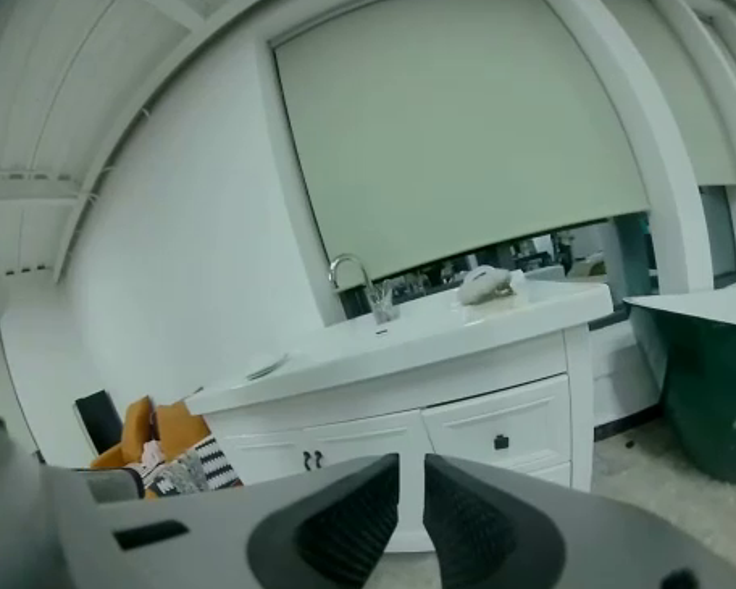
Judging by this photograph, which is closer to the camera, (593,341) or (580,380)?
(580,380)

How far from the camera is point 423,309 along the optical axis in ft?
2.69

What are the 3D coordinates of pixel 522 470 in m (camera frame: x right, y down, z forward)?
(0.324, 0.373, 0.370)

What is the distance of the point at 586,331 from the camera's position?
1.055 feet

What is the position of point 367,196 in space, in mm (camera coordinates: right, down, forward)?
(-11, -453, 1117)

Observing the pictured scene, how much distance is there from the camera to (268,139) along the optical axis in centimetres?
104.3

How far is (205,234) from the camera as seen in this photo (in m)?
1.19

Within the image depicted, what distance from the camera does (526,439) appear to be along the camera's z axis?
0.37 meters

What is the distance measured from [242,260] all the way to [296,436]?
0.87 meters

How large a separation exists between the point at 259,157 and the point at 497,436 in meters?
1.37

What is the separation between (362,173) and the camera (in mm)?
1115

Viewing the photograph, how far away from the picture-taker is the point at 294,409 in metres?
0.52

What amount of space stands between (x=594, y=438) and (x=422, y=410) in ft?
3.25

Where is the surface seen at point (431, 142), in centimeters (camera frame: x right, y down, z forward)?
(26.0, -68.8, 100.7)

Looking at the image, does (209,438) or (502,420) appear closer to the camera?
(502,420)

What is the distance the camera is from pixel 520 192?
0.91 metres

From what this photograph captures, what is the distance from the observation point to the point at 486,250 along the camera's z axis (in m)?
1.01

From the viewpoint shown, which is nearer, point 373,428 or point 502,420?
point 502,420

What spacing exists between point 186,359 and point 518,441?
174.0 centimetres

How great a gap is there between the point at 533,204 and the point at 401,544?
1357 millimetres

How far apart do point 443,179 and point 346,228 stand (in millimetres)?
485

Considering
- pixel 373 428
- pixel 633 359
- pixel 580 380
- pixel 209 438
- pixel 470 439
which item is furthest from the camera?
pixel 209 438

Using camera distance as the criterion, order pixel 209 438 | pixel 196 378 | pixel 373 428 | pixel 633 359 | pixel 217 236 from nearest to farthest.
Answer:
pixel 373 428
pixel 633 359
pixel 209 438
pixel 217 236
pixel 196 378
